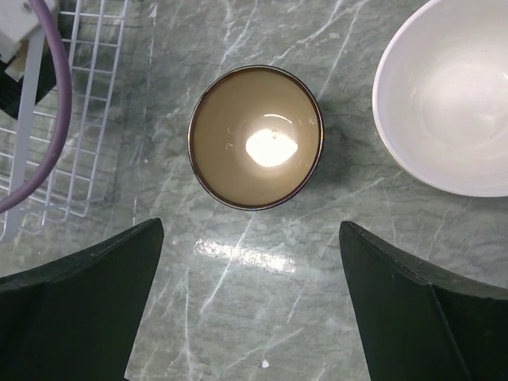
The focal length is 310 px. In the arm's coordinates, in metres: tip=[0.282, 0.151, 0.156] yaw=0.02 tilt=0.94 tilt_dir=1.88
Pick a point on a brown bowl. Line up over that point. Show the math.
Brown bowl: pixel (256, 126)
Where the gripper would land: (312, 210)
Error right in the image: about -0.052 m
Error up in the image: about 0.079 m
Image right, in the arm's axes = (cos(yaw), sin(yaw)) = (cos(0.02), sin(0.02)) = (1.000, 0.020)
Image up, in the arm's axes = (-sin(yaw), cos(yaw)) = (-0.020, 1.000)
Move = error right * image right + error up * image up = -0.052 * (1.000, 0.020) + 0.079 * (-0.020, 1.000) = (-0.054, 0.078) m
Target = tip + move = (0.282, 0.151) + (-0.054, 0.078) = (0.228, 0.229) m
Length of the move = sqrt((-0.054)^2 + 0.078^2) = 0.095 m
Lined up before the move (within 0.02 m)? 0.095 >= 0.02, so no
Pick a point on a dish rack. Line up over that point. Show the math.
Dish rack: pixel (66, 194)
Where the gripper would land: (312, 210)
Error right in the image: about -0.311 m
Error up in the image: about 0.012 m
Image right, in the arm's axes = (cos(yaw), sin(yaw)) = (cos(0.02), sin(0.02)) = (1.000, 0.020)
Image up, in the arm's axes = (-sin(yaw), cos(yaw)) = (-0.020, 1.000)
Move = error right * image right + error up * image up = -0.311 * (1.000, 0.020) + 0.012 * (-0.020, 1.000) = (-0.311, 0.006) m
Target = tip + move = (0.282, 0.151) + (-0.311, 0.006) = (-0.029, 0.157) m
Length of the move = sqrt((-0.311)^2 + 0.006^2) = 0.311 m
Lined up before the move (within 0.02 m)? 0.311 >= 0.02, so no
